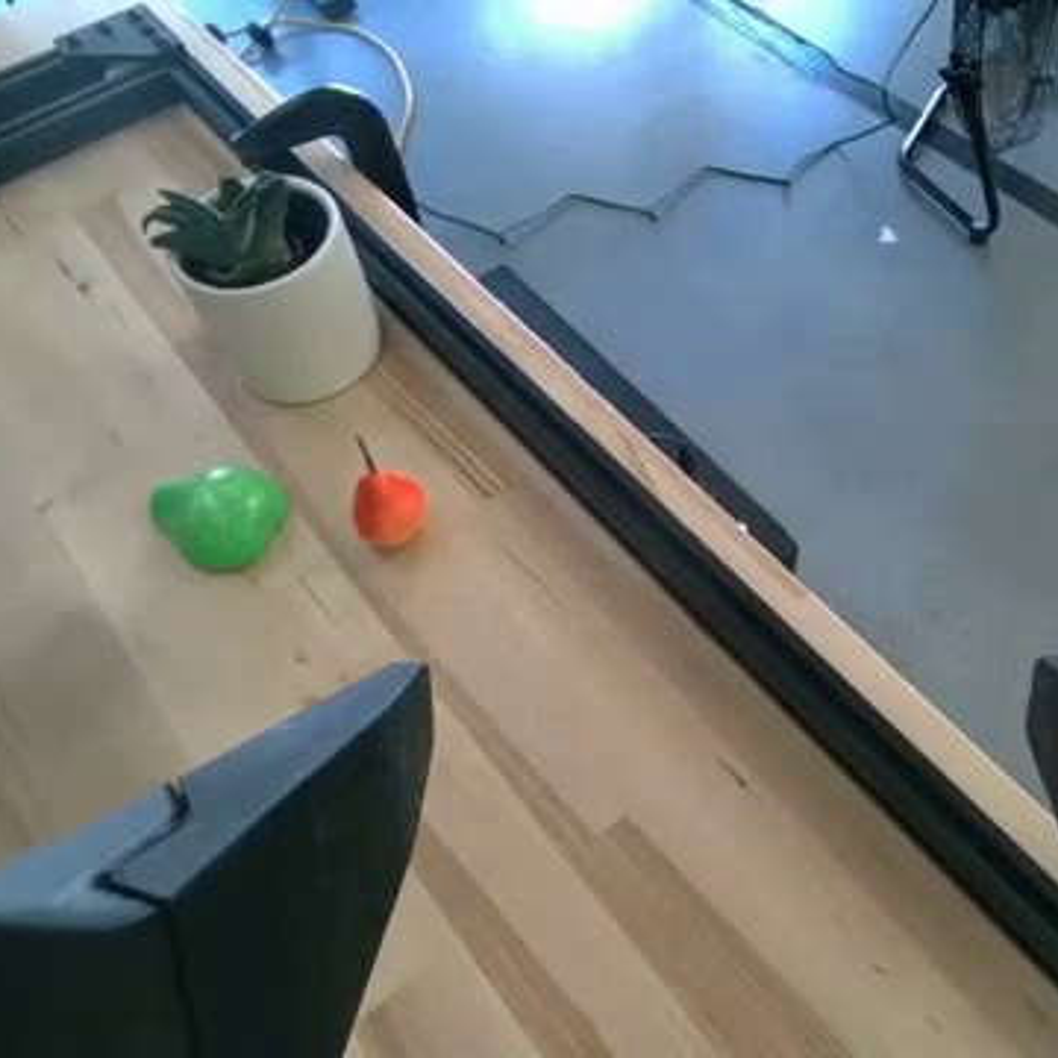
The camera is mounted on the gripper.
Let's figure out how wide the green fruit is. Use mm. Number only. 47
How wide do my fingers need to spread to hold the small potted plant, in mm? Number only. 71
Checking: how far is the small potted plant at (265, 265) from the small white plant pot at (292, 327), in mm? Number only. 28
